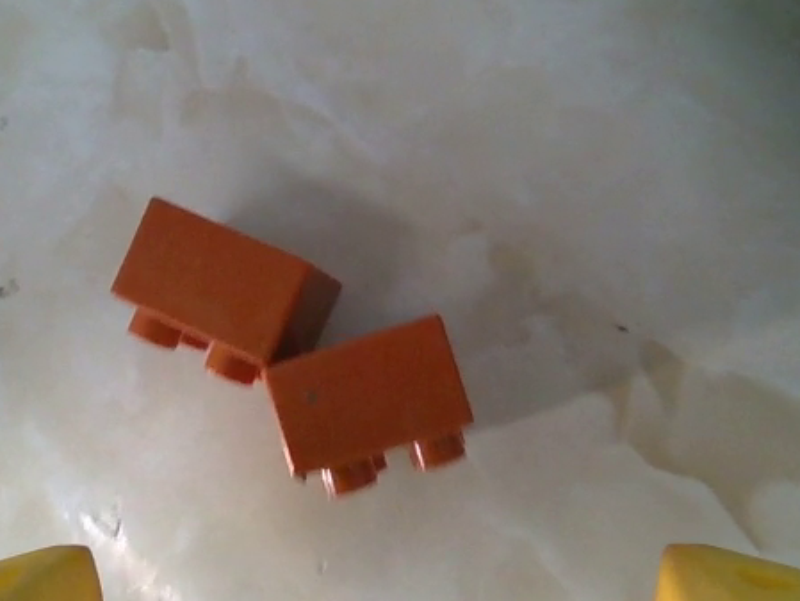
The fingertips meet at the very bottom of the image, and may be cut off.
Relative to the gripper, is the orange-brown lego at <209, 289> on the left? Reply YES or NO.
YES.
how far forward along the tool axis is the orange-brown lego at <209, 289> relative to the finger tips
41 millimetres.
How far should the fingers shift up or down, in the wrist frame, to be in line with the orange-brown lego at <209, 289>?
Up: 25 millimetres.
